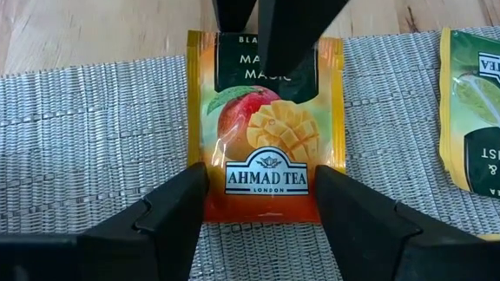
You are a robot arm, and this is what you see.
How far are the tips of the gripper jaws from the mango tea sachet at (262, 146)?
1.4 cm
